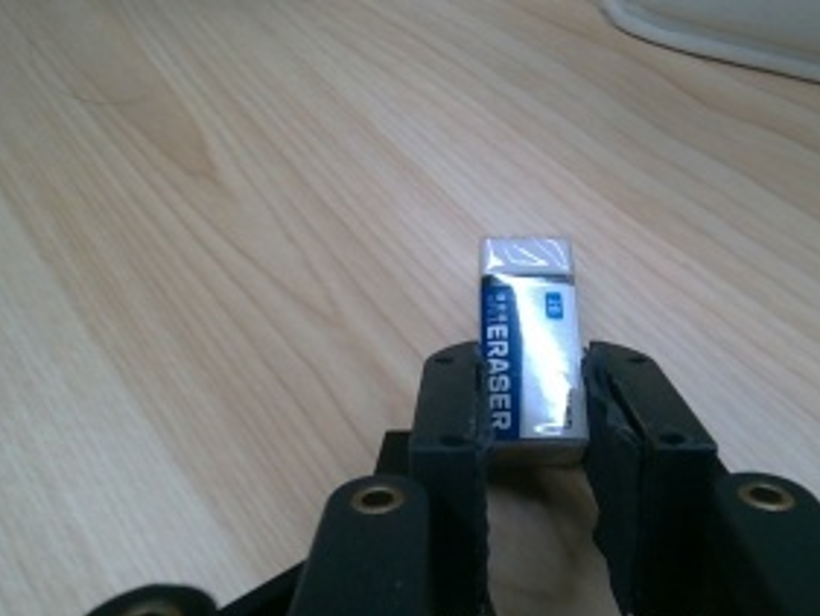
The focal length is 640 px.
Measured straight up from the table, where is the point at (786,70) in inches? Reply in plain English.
Its height is 0.0 in.

